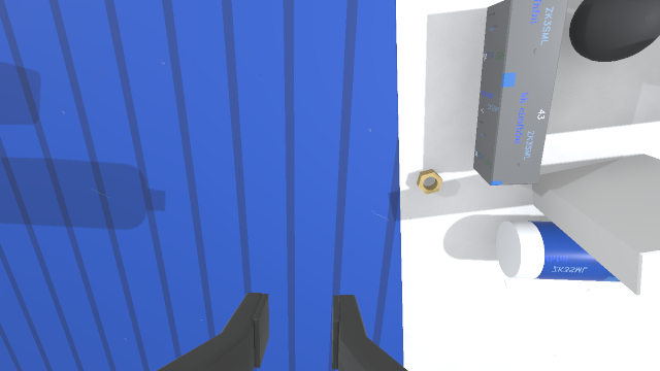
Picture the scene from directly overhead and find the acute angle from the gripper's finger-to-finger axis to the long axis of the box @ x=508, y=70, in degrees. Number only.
84

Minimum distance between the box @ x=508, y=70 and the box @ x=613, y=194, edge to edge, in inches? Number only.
0.6

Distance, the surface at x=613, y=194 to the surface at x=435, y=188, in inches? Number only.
4.1

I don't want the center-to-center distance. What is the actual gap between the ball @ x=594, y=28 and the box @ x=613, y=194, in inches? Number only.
2.9

